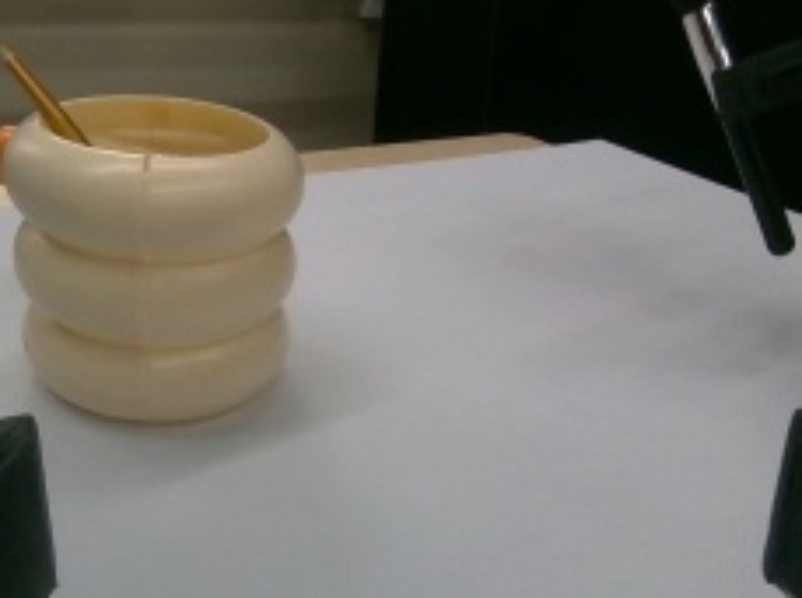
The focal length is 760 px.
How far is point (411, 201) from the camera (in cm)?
52.2
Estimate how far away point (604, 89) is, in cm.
130.4
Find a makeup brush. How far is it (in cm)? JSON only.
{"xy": [61, 124], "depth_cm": 25.5}
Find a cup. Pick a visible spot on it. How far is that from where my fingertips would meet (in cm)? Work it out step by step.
Where the fingertips would meet: at (398, 442), depth: about 11.4 cm
Cup: at (155, 253), depth: about 24.0 cm
Forward = object depth - fingertip depth = 24.0 - 11.4 = 12.6 cm
Right of the fingertips: about -6.6 cm
Down from the fingertips: about -5.1 cm
Distance = sqrt(forward^2 + right^2 + down^2) = sqrt(12.6^2 + (-6.6)^2 + (-5.1)^2) = 15.1 cm
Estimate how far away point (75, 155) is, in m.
0.232
